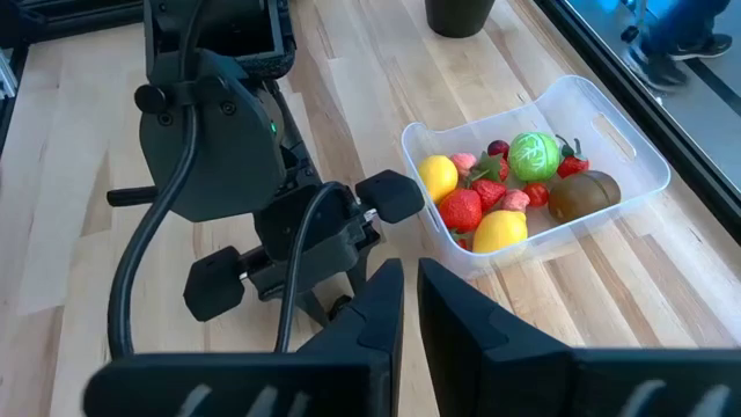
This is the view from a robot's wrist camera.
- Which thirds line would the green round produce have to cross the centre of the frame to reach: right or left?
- left
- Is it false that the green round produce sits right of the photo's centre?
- no
